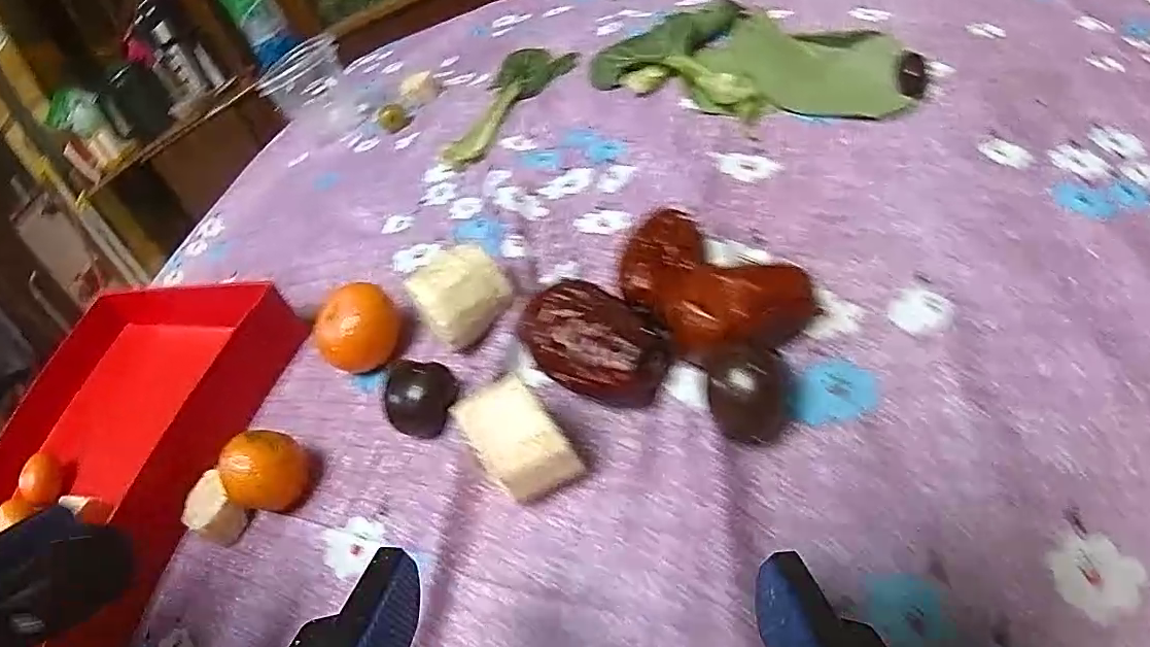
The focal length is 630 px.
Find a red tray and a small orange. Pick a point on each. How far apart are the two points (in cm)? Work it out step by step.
Red tray: at (139, 401), depth ≈ 30.7 cm
Small orange: at (356, 331), depth ≈ 23.2 cm
Gap in the image plane ≈ 17.7 cm
Depth gap = 30.7 − 23.2 = 7.5 cm
Straight-line distance = √(gap in the image plane² + depth gap²) = √(17.7² + 7.5²) = 19.2 cm
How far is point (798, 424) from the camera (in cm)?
16.7
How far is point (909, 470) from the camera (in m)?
0.15
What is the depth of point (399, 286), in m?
0.28
